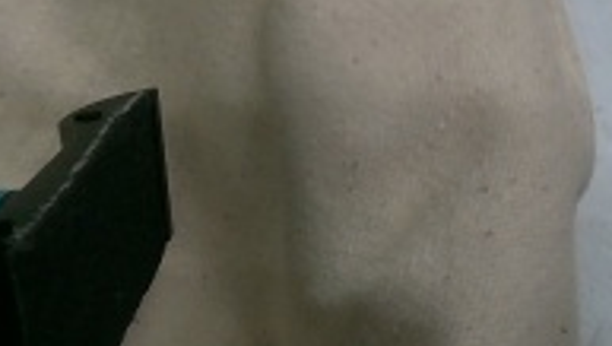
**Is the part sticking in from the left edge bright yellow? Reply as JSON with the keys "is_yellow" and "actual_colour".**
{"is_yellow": false, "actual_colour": "black"}

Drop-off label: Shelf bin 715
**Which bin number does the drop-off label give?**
The label gives bin number 715.

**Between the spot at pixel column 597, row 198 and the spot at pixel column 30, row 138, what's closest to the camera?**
The spot at pixel column 30, row 138

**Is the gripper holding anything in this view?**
No held object can be seen; only a black part shows at the left, in front of a skin-like surface.

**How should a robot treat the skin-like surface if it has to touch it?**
Gently, with light, slow contact

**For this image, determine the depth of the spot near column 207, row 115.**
0.101 m

